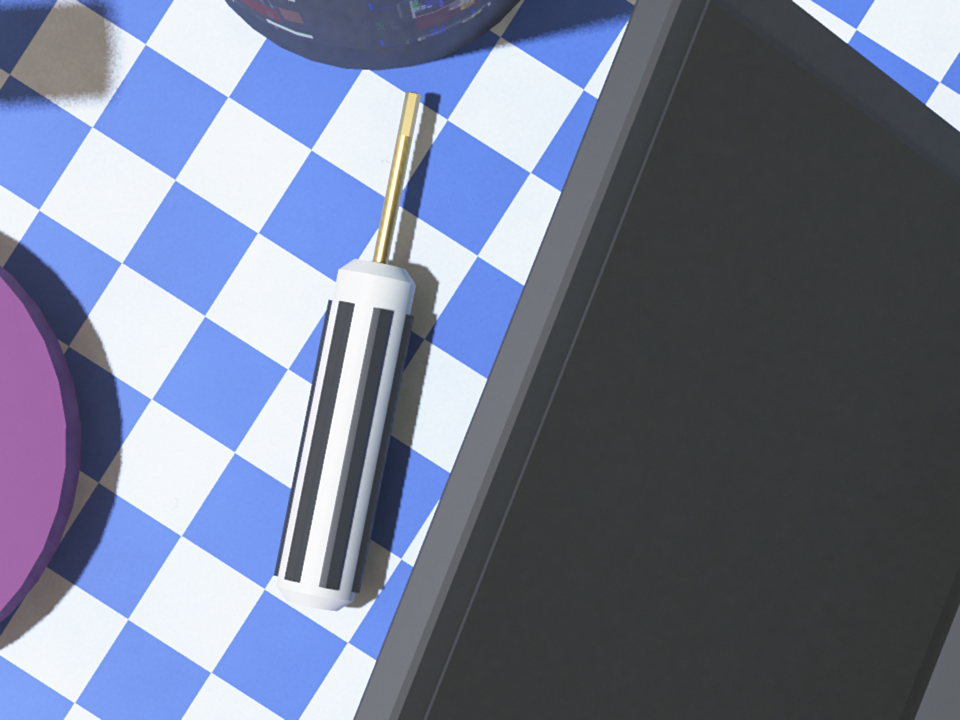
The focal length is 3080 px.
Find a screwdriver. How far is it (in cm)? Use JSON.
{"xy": [350, 414], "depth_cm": 68.4}
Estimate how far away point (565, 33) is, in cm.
70.5
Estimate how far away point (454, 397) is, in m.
0.70
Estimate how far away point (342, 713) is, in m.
0.70
